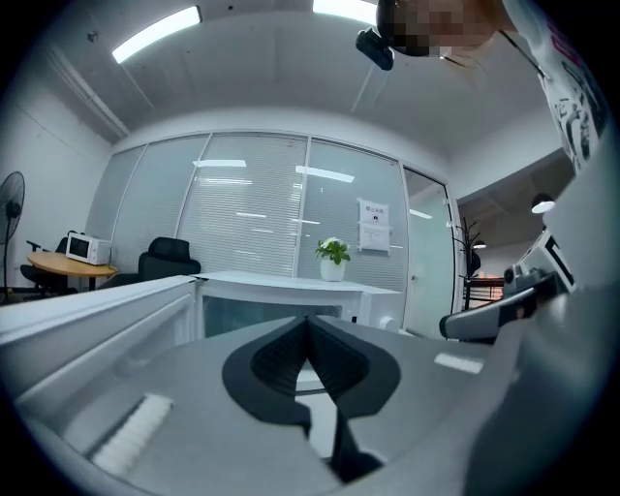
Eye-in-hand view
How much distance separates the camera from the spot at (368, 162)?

1.44 metres.

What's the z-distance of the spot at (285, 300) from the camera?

0.26 metres.

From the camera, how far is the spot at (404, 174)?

1.48 metres.

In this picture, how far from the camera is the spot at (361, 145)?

1.43 metres.

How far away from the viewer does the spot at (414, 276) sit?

1.38 metres.

